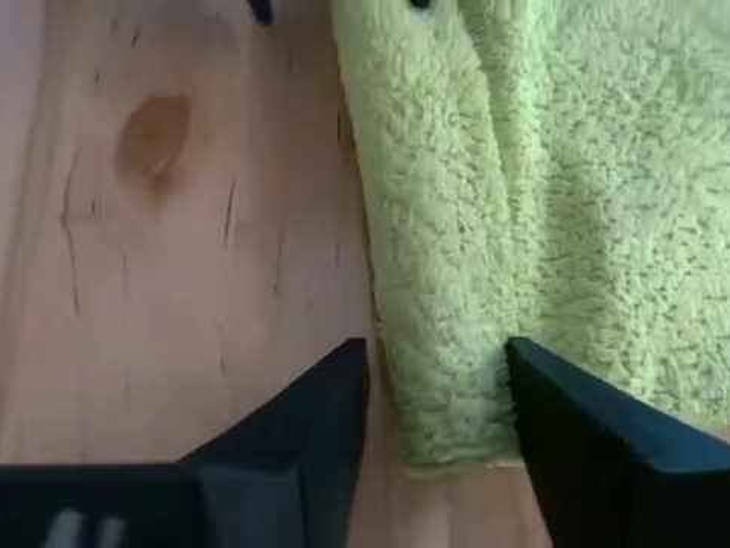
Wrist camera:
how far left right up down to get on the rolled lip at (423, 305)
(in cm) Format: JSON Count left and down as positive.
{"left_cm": 0.4, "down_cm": -1.5}
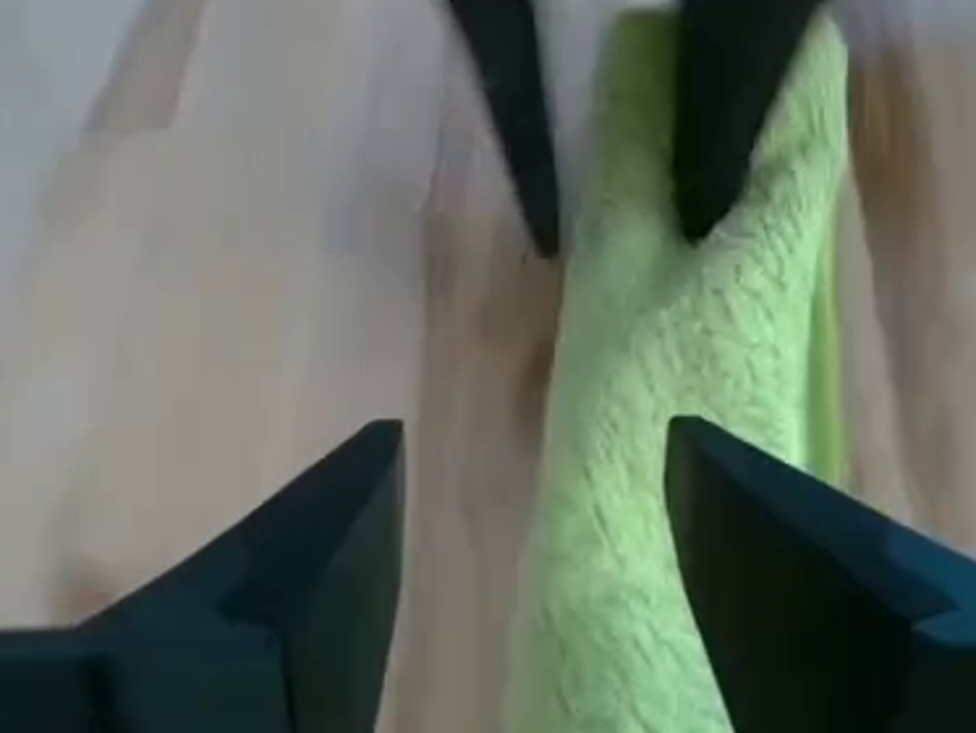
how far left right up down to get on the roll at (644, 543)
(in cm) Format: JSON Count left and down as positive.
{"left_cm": -2.2, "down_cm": 3.4}
